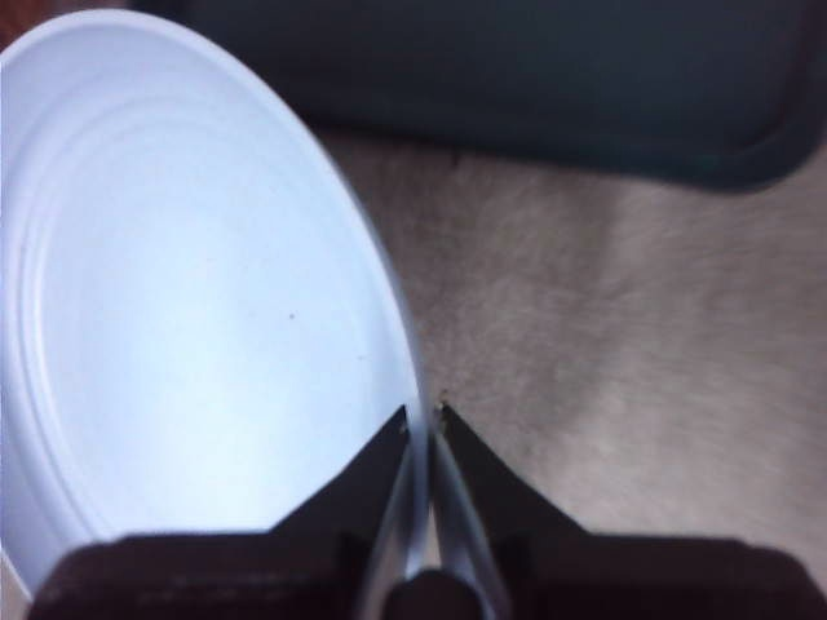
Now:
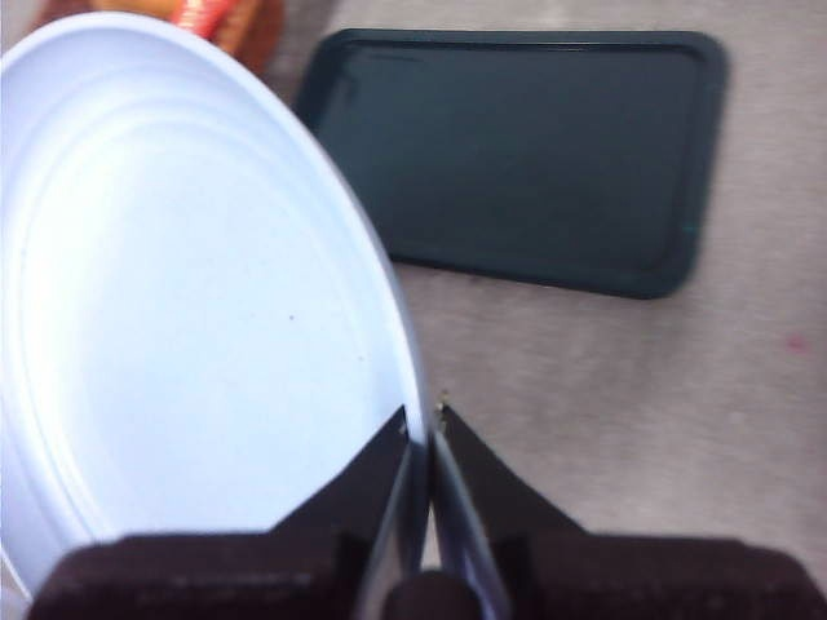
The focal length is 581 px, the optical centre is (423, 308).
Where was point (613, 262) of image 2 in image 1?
[683, 133]
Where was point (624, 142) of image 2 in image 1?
out of view
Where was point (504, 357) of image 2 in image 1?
[502, 286]
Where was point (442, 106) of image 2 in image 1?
out of view
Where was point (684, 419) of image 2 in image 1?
[774, 392]
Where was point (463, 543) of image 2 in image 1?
on the gripper
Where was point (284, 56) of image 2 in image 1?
out of view
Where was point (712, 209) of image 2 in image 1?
out of view
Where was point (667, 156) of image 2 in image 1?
out of view
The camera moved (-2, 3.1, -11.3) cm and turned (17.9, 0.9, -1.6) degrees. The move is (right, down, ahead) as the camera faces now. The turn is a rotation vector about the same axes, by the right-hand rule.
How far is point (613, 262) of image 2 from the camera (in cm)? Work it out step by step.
In image 1: (683, 133)
Lens distortion: small
Corrected for the turn = (683, 133) rotated by (-17.9, -0.9, 1.6) degrees = (664, 327)
Parallax in y = 327 - 262 = 65 px
Pixels from centre = 327 - 308 = 19 px
Depth = (focal length * move down - pixels from centre * move ahead) / parallax = (581 * 3.1 - 19 * (-11.3)) / 65 = (1801.1 - (-214.7)) / 65 = 2015.8 / 65 = 31.0 cm
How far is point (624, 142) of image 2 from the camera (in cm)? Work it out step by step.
In image 1: out of view, so can't triangulate
Depth by eye ≈ 33.2 cm
